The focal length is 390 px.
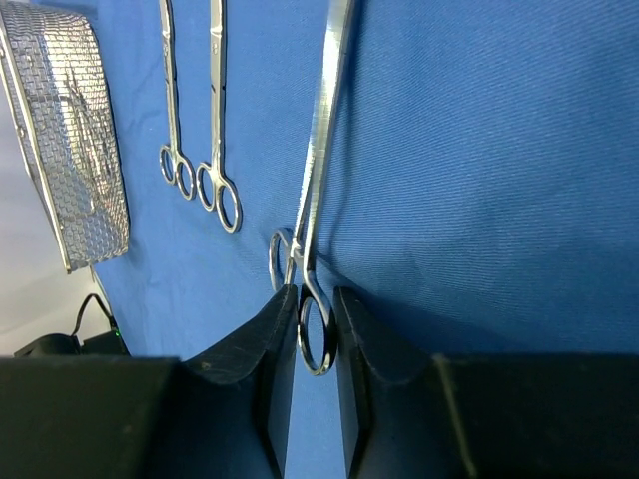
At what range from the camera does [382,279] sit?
0.126m

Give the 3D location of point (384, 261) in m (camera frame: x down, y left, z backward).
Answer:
(0.007, -0.021, -0.123)

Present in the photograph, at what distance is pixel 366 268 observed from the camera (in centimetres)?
13.1

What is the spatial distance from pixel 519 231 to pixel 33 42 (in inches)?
14.77

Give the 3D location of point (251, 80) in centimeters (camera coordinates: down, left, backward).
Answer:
(-6.5, 2.7, -16.1)

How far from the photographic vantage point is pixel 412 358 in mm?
77

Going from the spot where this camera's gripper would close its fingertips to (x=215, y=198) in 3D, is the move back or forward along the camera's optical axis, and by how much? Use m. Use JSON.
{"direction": "forward", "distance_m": 0.067}

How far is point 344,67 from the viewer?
0.379 ft

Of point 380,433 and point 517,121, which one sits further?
point 517,121

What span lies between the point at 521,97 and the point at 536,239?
0.099 ft

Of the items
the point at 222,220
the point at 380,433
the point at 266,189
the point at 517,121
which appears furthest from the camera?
the point at 222,220

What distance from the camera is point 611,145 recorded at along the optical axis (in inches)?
2.74

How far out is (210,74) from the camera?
0.608 ft

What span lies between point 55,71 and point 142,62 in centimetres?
11.5

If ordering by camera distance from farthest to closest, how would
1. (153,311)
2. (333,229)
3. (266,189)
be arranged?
(153,311)
(266,189)
(333,229)

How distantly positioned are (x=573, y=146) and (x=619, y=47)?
0.017m

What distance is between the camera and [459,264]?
10.2 cm

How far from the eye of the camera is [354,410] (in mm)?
70

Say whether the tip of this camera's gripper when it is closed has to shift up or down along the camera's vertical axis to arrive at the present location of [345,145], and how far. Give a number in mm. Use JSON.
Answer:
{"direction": "up", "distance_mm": 48}

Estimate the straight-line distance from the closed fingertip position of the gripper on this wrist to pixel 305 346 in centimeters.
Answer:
2.5

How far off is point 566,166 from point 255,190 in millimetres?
130

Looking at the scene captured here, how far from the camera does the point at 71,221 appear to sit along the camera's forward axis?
372 millimetres

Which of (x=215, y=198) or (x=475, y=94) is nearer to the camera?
(x=475, y=94)

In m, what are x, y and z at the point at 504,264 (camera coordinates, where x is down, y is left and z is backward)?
(0.006, -0.044, -0.092)

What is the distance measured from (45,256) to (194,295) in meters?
0.696

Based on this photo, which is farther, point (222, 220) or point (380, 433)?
point (222, 220)

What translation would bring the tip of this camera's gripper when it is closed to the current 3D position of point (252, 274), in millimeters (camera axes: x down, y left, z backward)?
(0, 31, -57)
